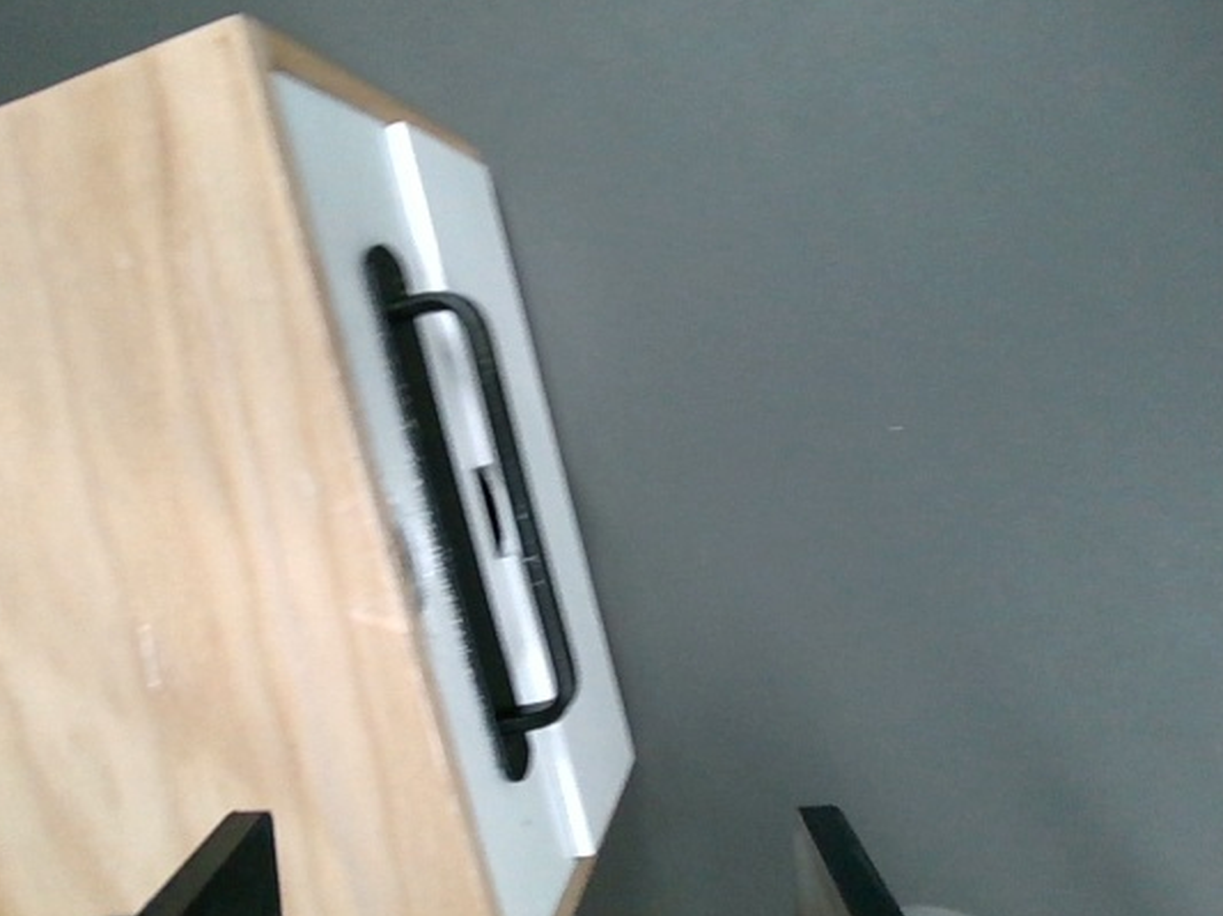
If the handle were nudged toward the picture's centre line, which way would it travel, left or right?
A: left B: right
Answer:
B
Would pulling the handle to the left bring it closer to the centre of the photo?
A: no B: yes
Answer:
A
